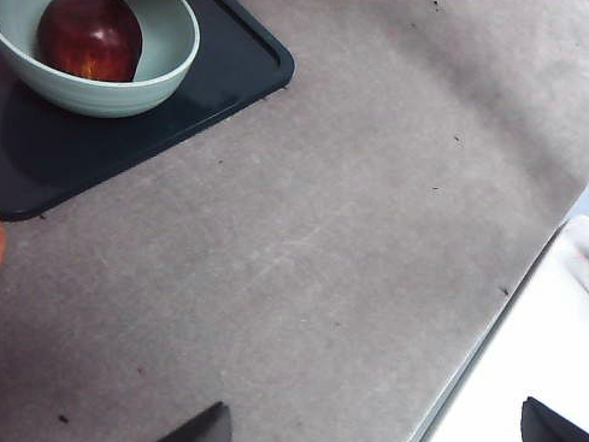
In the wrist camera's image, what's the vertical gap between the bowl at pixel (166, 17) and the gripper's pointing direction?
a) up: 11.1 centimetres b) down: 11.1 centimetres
a) up: 11.1 centimetres
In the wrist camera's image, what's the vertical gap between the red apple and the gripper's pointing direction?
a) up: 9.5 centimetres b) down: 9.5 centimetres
a) up: 9.5 centimetres
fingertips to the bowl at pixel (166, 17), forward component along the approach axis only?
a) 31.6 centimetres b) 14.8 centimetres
a) 31.6 centimetres
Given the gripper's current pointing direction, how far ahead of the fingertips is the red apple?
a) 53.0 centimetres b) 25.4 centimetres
b) 25.4 centimetres
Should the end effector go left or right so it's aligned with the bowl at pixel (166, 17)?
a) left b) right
a) left
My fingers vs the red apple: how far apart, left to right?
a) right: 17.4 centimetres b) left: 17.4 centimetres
b) left: 17.4 centimetres
